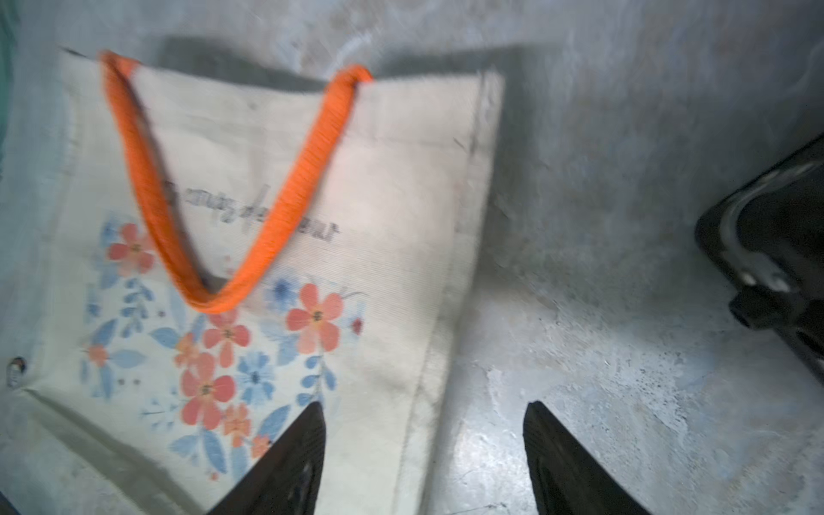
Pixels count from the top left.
To face the orange handle head-on, the hand should translate seven centimetres to the left and four centimetres up.
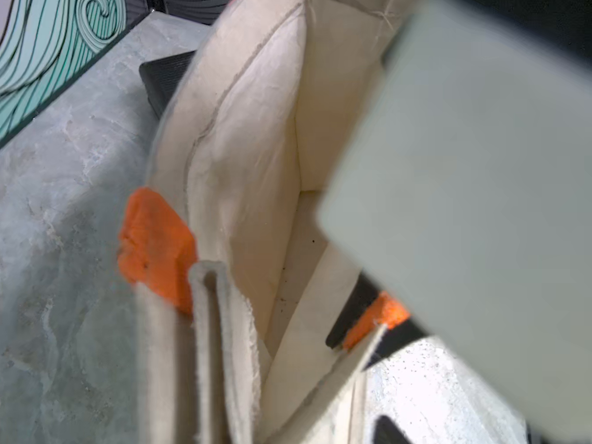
To face the bag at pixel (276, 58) head-on, the hand should translate zero centimetres to the left and ten centimetres up.
